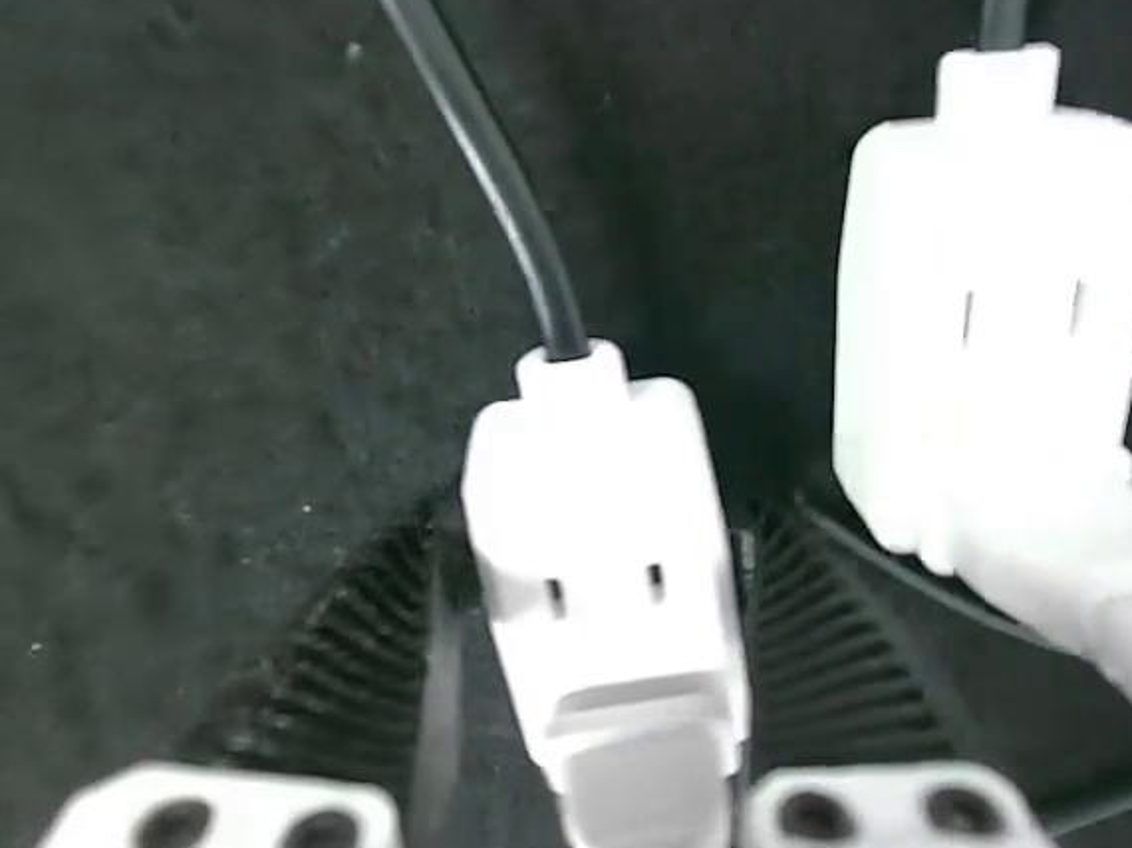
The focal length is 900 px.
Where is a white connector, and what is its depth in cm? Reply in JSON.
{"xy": [598, 531], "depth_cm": 10.4}
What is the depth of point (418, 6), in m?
0.092
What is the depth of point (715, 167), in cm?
11.0
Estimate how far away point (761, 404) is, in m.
0.125
